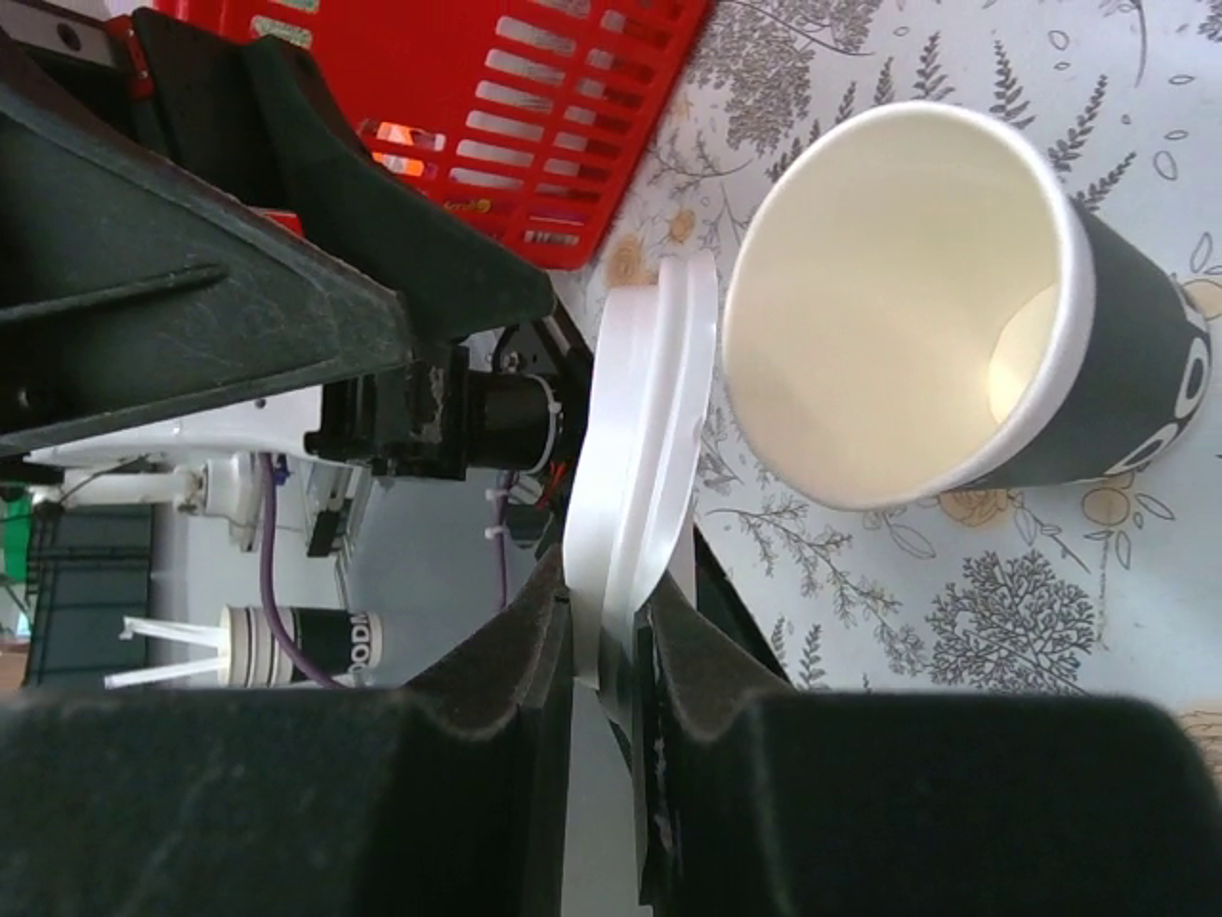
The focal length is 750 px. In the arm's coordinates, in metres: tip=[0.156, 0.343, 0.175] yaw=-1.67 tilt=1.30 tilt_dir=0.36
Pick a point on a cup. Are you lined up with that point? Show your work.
Cup: pixel (944, 329)
Spot straight below the gripper: (1036, 575)
Error right in the image ≈ 0.013 m, after correcting for the viewing angle (in raw pixels, the point is left of the landing spot)
Error up in the image ≈ 0.066 m
Image right, in the arm's axes = (cos(yaw), sin(yaw)) = (cos(-1.67), sin(-1.67)) = (-0.099, -0.995)
Image up, in the arm's axes = (-sin(yaw), cos(yaw)) = (0.995, -0.099)
Move = error right × image right + error up × image up = 0.013 × (-0.099, -0.995) + 0.066 × (0.995, -0.099) = (0.064, -0.019) m
Target = tip + move = (0.156, 0.343) + (0.064, -0.019) = (0.220, 0.324) m
Distance to move = √(0.064² + (-0.019)²) = 0.067 m
Lined up (within 0.02 m)? 0.067 ≥ 0.02, so no
